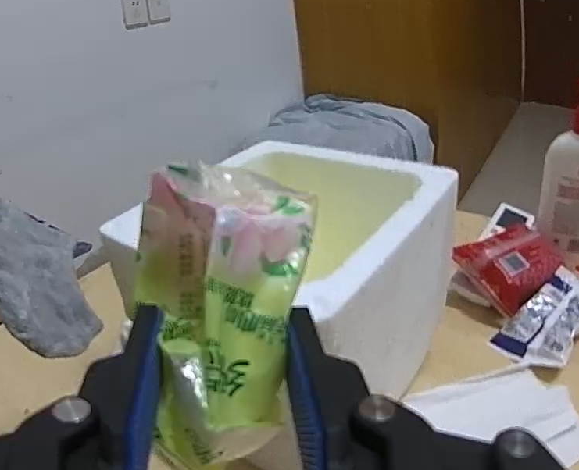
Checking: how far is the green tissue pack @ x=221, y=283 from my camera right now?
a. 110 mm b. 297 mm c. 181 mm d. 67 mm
a
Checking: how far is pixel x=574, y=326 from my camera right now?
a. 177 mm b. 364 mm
b
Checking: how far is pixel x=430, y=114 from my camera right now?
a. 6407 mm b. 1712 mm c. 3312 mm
b
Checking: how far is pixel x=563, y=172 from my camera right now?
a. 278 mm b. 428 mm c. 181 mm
b
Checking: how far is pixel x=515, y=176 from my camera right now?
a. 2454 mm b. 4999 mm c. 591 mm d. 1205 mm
a
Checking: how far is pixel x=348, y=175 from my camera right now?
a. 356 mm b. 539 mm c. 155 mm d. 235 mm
a
